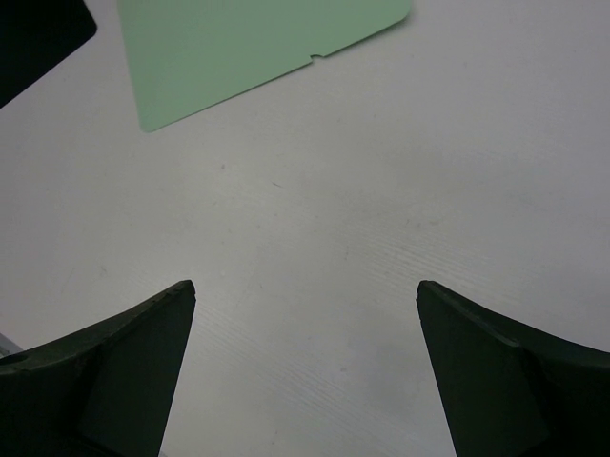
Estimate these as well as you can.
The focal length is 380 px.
Q: Depth to the spot at column 314, row 18, please. Roughly is fine.
A: 0.39 meters.
Q: Depth to the spot at column 505, row 330, please. Roughly is fine.
A: 0.09 meters.
Q: Depth to the spot at column 299, row 288, please. Roughly is fine.
A: 0.34 meters.
Q: Depth to the spot at column 358, row 167, please. Roughly is fine.
A: 0.35 meters.
Q: Depth to the spot at column 544, row 119, please. Roughly is fine.
A: 0.32 meters.
Q: Depth to the spot at column 201, row 422, please. Roughly is fine.
A: 0.34 meters.
Q: What's the z-distance of the spot at column 197, row 76 from the camera? Roughly is fine.
A: 0.41 meters.
Q: what is distance between the spot at column 544, row 119 and the spot at column 201, row 422
Roughly is fine.
A: 0.40 meters.
